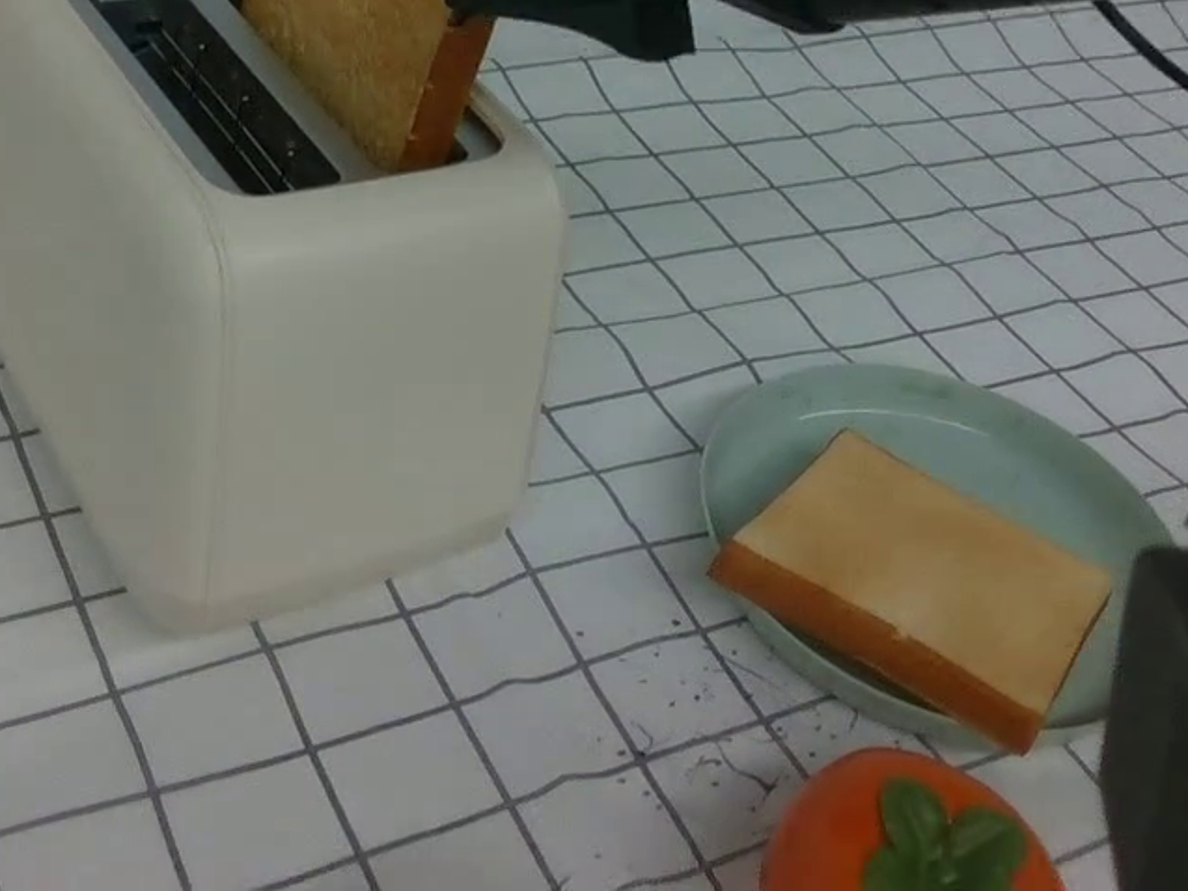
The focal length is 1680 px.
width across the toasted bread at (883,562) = 0.112 m.
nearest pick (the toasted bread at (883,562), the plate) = The toasted bread.
